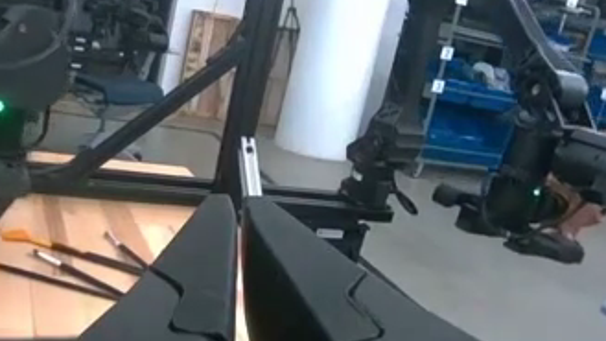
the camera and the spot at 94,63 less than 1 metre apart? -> No.
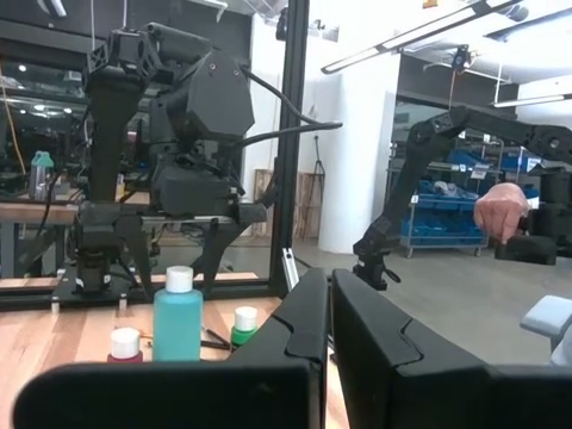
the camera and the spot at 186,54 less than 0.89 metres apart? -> Yes.
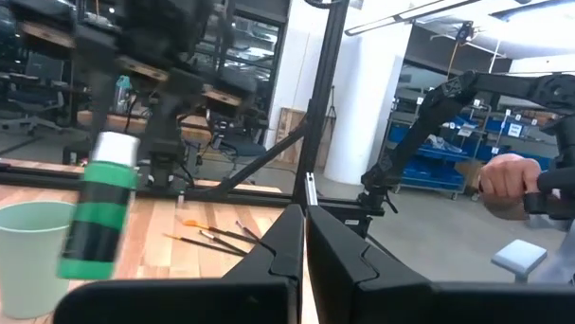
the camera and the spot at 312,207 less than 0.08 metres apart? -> No.
